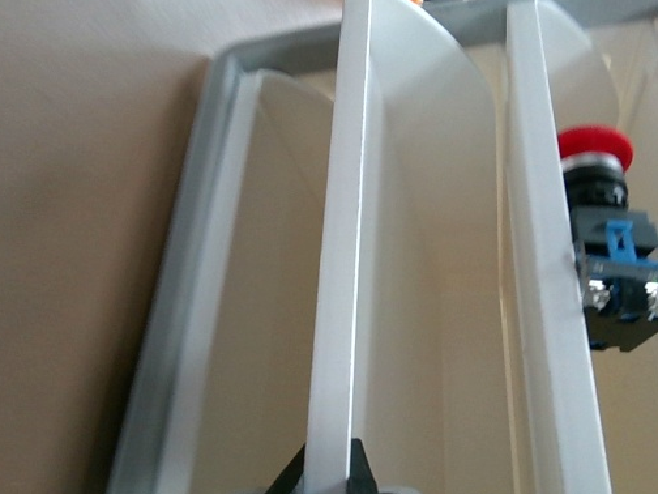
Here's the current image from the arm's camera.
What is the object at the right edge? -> It is a push button with a red cap and a dark body.
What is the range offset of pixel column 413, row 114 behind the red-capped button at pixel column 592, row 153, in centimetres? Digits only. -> 7.6
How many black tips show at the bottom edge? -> Two black tips show, one on each side of a white divider.
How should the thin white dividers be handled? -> Hold them gently and avoid bending them sideways.
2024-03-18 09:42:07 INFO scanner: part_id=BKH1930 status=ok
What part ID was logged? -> BKH1930
